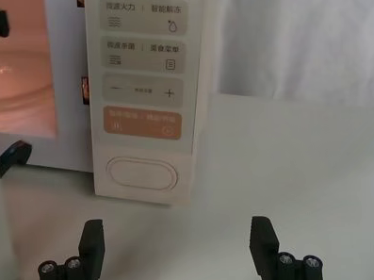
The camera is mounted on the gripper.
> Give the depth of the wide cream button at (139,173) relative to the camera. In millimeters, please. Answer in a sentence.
Measured from the camera, the wide cream button at (139,173) is 296 mm away.
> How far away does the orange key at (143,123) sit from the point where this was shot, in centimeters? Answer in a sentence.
Along the camera's viewing axis, the orange key at (143,123) is 28 cm out.
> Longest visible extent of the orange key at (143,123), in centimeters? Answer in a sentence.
The longest side of the orange key at (143,123) is approximately 6 cm.
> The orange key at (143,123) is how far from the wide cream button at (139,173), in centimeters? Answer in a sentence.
The wide cream button at (139,173) and the orange key at (143,123) sit about 5 cm from each other.
